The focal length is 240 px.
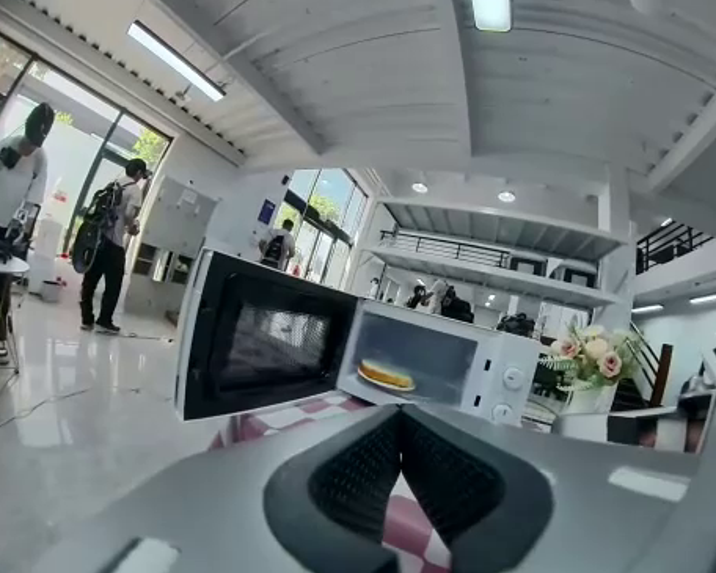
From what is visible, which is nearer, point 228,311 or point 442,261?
point 228,311

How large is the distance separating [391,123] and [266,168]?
237.5 centimetres

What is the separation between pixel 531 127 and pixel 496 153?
43.4 cm

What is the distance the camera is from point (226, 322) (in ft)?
1.058

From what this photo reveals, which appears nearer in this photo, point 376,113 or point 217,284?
point 217,284

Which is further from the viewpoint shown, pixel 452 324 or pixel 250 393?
pixel 452 324

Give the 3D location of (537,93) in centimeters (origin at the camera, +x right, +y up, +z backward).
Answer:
(130.4, 154.1, -119.8)

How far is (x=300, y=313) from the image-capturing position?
1.458ft

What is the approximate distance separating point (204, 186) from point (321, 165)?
1.911 metres

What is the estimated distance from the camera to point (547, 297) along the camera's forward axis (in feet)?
4.901

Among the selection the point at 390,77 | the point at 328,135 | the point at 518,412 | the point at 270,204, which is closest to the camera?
the point at 518,412

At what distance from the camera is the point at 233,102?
8.179 ft

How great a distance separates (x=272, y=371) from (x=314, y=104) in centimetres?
285.5

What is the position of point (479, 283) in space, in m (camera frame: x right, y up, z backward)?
(1.016, 0.031, -1.813)

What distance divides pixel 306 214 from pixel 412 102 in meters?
3.577

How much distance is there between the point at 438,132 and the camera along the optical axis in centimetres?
211.3

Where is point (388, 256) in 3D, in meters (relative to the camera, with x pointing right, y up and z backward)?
(0.241, 0.241, -1.877)

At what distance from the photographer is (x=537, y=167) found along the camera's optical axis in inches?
68.20

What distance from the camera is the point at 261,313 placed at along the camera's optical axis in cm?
37.3

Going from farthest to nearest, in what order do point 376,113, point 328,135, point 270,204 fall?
point 270,204, point 328,135, point 376,113

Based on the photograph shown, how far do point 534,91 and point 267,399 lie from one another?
94.61 inches

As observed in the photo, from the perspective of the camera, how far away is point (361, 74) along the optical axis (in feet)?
5.615

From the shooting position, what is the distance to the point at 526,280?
1266mm
